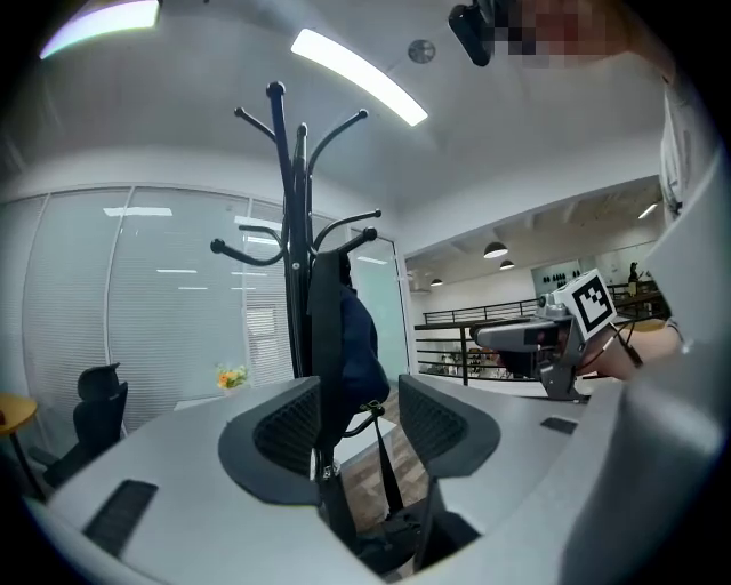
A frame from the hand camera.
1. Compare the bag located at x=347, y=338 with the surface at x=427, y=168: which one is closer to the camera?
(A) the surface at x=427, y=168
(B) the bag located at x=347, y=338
B
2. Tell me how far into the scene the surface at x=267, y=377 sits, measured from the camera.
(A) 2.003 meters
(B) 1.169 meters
B
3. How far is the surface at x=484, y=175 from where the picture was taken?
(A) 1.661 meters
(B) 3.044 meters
A
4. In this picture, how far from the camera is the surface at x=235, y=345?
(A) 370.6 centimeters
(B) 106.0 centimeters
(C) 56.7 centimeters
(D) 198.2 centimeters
B
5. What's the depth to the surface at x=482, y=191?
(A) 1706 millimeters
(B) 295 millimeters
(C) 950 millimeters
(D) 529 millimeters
A
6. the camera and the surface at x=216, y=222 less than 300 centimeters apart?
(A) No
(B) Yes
B
